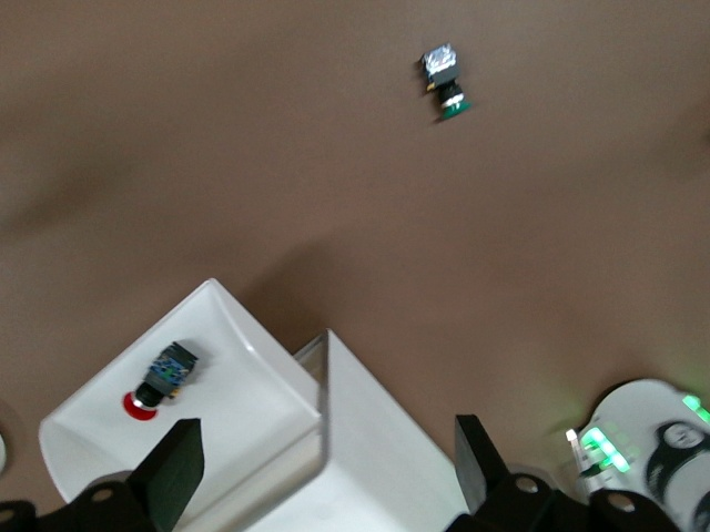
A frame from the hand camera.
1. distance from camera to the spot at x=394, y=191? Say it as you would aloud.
Fifty-seven centimetres
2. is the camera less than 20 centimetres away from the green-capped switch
Nope
